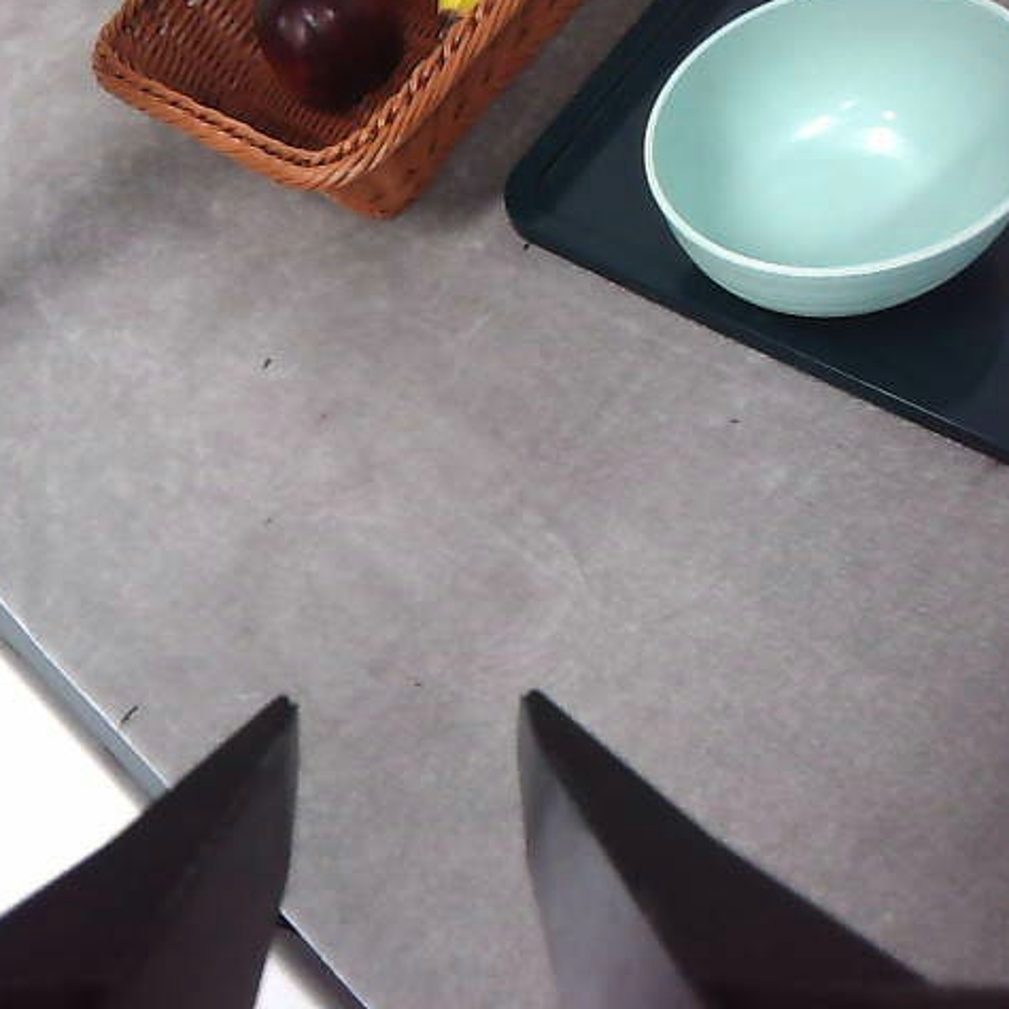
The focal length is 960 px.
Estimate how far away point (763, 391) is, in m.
0.337
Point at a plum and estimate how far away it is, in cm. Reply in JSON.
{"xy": [326, 37], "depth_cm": 42.8}
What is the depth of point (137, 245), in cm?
48.1
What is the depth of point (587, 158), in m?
0.404
